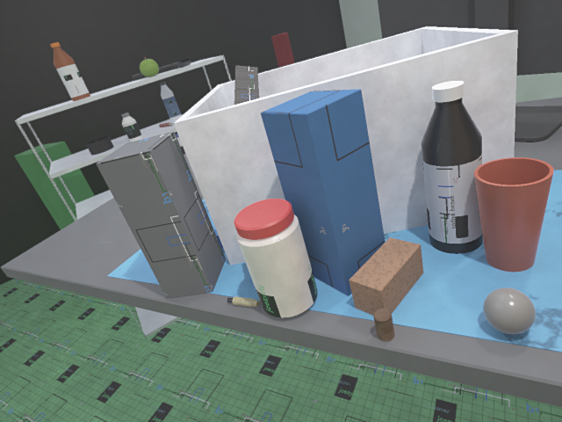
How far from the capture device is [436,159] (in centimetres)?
38.9

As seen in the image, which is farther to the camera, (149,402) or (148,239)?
(149,402)

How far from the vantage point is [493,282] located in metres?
0.381

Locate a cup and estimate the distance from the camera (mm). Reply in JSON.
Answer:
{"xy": [512, 209], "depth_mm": 346}

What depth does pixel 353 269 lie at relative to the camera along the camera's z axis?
413 mm

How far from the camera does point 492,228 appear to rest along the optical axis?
37.3cm

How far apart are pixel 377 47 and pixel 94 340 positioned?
1.963 metres

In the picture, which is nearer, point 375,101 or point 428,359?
point 428,359

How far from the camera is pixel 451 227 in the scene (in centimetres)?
42.0

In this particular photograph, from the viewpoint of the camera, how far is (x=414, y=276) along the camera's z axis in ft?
1.329

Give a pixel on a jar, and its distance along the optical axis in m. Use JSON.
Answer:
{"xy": [277, 257], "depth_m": 0.371}

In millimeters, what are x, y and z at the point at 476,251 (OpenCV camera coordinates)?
(232, 47, 430)

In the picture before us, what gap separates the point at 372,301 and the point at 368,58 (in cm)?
48.3

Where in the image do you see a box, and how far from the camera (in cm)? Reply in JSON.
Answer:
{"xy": [328, 179], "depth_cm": 35.8}

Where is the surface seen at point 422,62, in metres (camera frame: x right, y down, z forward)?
(0.159, -0.166, 0.406)

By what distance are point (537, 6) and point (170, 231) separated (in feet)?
2.273

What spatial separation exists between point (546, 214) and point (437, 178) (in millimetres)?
176

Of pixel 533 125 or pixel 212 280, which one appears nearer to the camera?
pixel 212 280

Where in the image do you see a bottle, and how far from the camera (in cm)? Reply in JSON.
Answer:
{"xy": [451, 172], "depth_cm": 38.7}

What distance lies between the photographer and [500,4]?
2.037 ft

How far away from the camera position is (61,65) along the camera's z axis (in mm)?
1366
